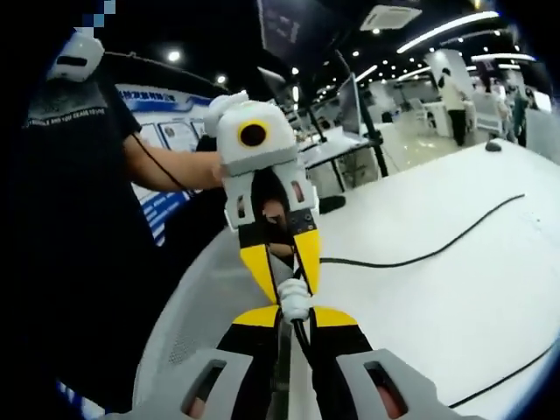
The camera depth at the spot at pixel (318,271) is 12.9 cm.
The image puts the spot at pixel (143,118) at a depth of 119.2 cm.
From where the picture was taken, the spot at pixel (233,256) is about 33.2 cm away.
